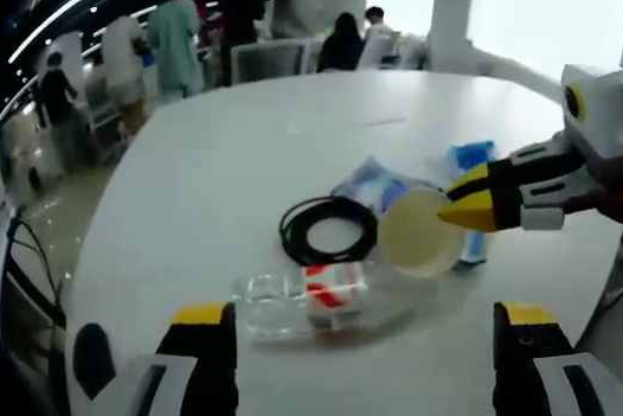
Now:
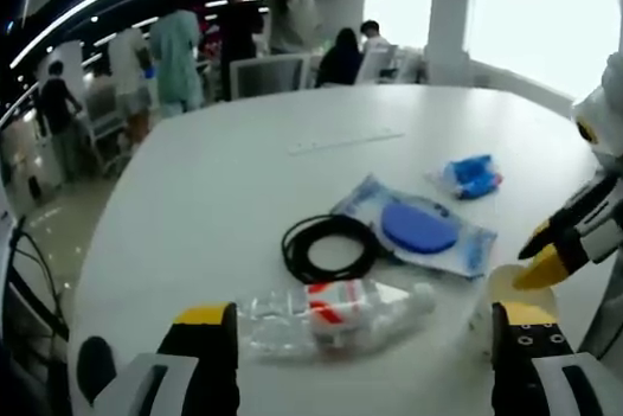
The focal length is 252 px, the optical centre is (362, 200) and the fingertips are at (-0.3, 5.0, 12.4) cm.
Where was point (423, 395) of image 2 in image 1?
[422, 383]
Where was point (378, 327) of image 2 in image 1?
[376, 311]
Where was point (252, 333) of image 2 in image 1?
[249, 317]
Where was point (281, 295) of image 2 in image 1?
[277, 278]
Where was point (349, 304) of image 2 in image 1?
[348, 286]
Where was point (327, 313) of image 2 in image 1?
[325, 296]
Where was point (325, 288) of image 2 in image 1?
[323, 271]
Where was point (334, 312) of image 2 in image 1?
[332, 295]
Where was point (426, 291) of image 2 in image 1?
[427, 275]
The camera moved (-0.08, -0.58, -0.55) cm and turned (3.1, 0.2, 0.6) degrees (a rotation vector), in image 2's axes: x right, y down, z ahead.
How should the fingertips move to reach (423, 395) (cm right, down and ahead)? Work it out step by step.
Match in image 1: (422, 383)
Lens distortion: too large to triangulate
Estimated depth ~ 16.4 cm
Right of the camera ~ 5.3 cm
Down from the camera ~ 16.8 cm
From the fingertips = (right, down, depth) - fingertips = (5.3, 16.8, 16.4) - (-0.3, 5.0, 12.4) = (5.6, 11.8, 4.0) cm
If I closed now, would that point be between the fingertips? no
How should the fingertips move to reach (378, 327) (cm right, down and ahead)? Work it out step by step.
Match in image 1: (376, 311)
Lens distortion: small
Without the rotation = (376, 311) rotated by (-3.1, -0.2, -0.6) degrees = (377, 328)
Shift in x = 377 - 378 = -1 px, too small to triangulate
Estimated depth ~ 19.3 cm
Right of the camera ~ 1.3 cm
Down from the camera ~ 10.8 cm
From the fingertips = (right, down, depth) - fingertips = (1.3, 10.8, 19.3) - (-0.3, 5.0, 12.4) = (1.6, 5.8, 6.9) cm
If I closed now, would that point be between the fingertips? no
